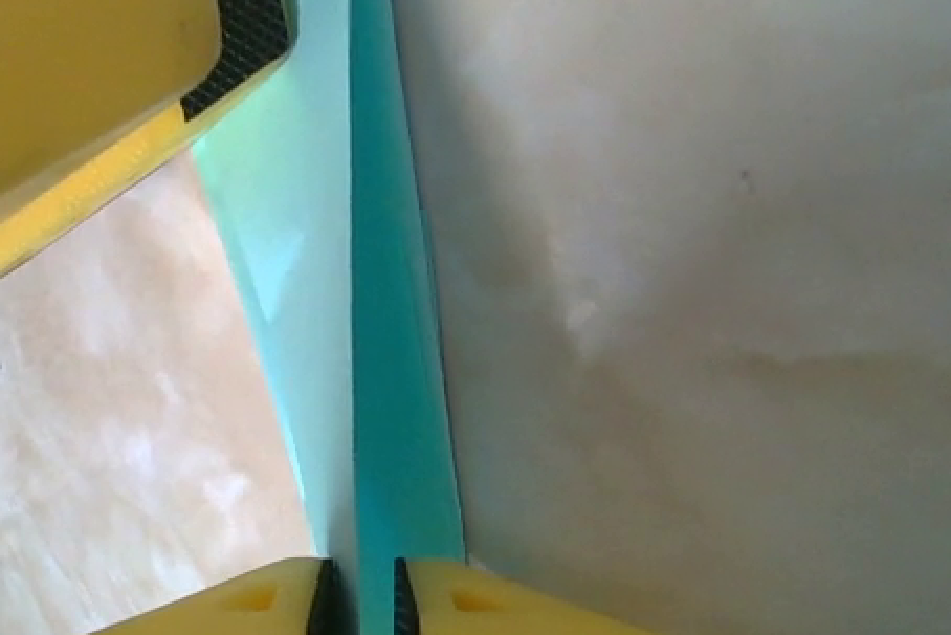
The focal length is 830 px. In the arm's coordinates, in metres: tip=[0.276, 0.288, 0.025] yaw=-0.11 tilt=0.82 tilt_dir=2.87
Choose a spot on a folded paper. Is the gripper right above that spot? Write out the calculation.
Folded paper: pixel (392, 361)
Spot straight below the gripper: (374, 591)
Gap right in the image ≈ -0.006 m (measured parallel to the ground, though from here the point appears right of the landing spot)
Gap up in the image ≈ 0.025 m
Image right, in the arm's axes = (cos(yaw), sin(yaw)) = (cos(-0.11), sin(-0.11)) = (0.994, -0.110)
Image up, in the arm's axes = (-sin(yaw), cos(yaw)) = (0.110, 0.994)
Move = gap right · image right + gap up · image up = -0.006 · (0.994, -0.110) + 0.025 · (0.110, 0.994) = (-0.003, 0.026) m
Target = tip + move = (0.276, 0.288) + (-0.003, 0.026) = (0.273, 0.314) m
Length of the move = √((-0.003)² + 0.026²) = 0.026 m
Lined up (within 0.02 m)? 0.026 ≥ 0.02, so no
